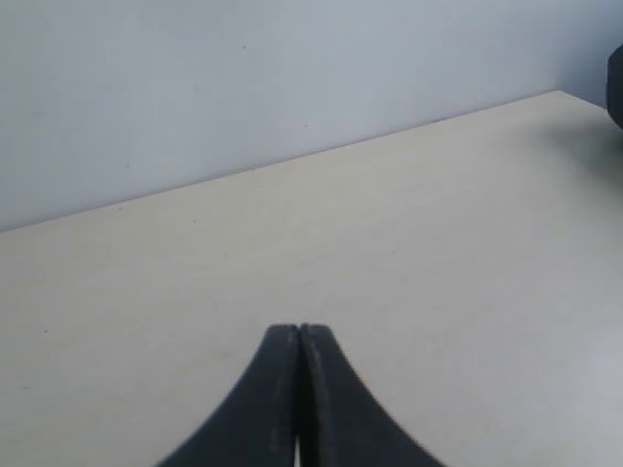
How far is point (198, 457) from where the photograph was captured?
6.9 centimetres

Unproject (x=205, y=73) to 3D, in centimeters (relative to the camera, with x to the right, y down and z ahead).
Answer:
(-12.2, -18.3, 62.3)

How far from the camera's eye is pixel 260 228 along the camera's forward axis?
0.624 meters

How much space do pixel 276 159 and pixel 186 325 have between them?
31.6 centimetres

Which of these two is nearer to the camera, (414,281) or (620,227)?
(414,281)

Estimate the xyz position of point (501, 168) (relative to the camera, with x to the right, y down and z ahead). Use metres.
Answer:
(0.260, -0.090, 0.760)

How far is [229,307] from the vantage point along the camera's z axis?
520 millimetres

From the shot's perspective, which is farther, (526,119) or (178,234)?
(526,119)

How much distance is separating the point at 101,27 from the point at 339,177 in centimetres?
33.5

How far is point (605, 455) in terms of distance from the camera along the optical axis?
41.9 cm

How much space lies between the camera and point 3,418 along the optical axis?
1.365ft

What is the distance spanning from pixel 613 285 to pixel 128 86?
0.549 metres

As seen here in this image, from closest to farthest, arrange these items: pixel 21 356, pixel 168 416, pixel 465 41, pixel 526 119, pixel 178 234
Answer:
pixel 168 416 < pixel 21 356 < pixel 178 234 < pixel 465 41 < pixel 526 119

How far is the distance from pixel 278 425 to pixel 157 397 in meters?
0.392

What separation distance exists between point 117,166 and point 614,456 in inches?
21.78

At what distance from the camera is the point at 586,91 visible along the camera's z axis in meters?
1.046

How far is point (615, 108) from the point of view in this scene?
773 millimetres

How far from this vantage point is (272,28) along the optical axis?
635mm

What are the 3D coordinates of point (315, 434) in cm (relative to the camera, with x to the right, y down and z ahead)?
(0.1, 2.9, 8.1)

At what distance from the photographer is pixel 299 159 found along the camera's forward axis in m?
0.758

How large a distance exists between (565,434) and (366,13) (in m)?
0.518

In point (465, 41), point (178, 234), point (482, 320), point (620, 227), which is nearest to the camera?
point (482, 320)

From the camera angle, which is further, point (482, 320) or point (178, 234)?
point (178, 234)
